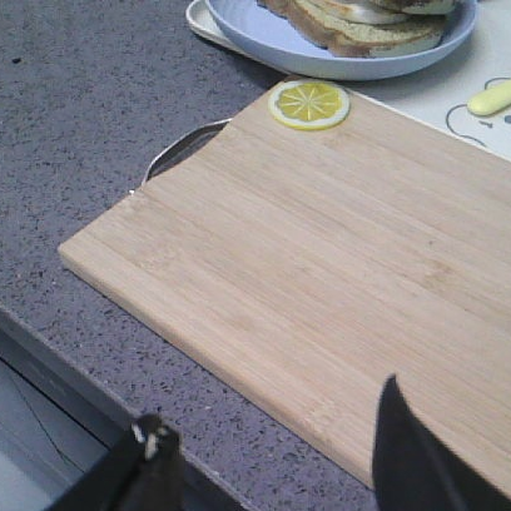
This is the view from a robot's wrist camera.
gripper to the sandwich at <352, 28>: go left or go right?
right
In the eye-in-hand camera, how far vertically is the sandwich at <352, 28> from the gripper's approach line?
up: 8.9 centimeters
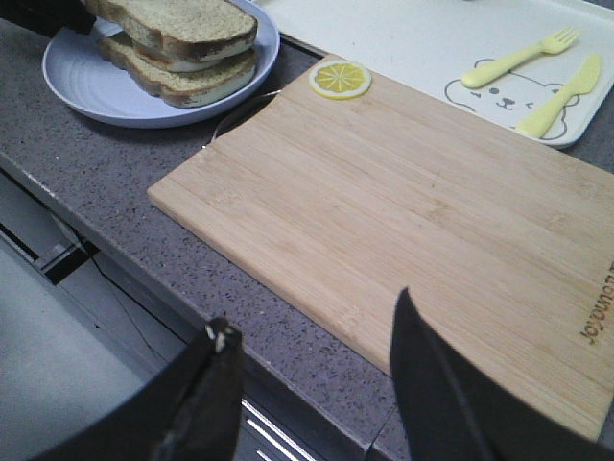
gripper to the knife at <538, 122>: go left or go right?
right
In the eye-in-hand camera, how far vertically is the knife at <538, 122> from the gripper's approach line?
up: 0.3 centimeters
